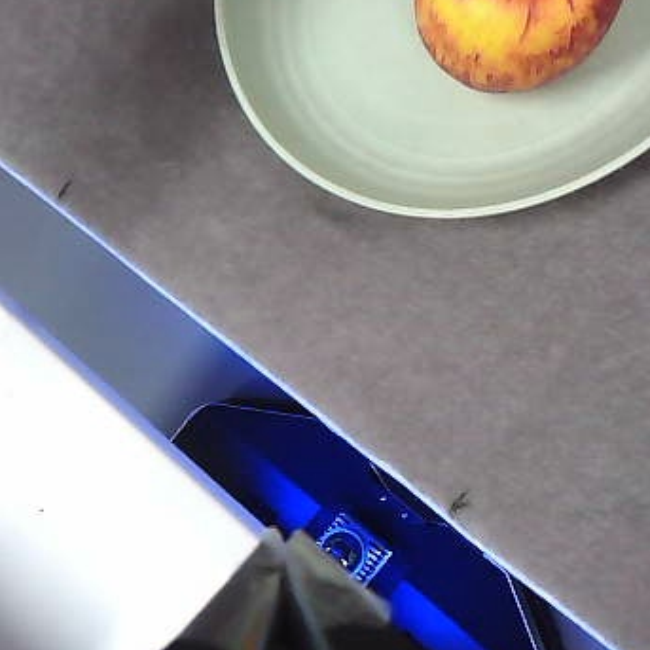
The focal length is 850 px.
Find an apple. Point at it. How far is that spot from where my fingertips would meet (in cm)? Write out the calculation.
Where the fingertips would meet: at (285, 560), depth ≈ 13.4 cm
Apple: at (508, 14), depth ≈ 26.1 cm
Forward = object depth − fingertip depth = 26.1 − 13.4 = 12.7 cm
Right of the fingertips ≈ 6.8 cm
Down from the fingertips ≈ -14.2 cm
Straight-line distance = √(forward² + right² + down²) = √(12.7² + 6.8² + (-14.2)²) = 20.2 cm
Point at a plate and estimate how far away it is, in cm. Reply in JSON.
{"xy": [336, 80], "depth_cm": 34.1}
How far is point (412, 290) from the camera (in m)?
0.325
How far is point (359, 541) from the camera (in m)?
0.920
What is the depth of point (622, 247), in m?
0.303
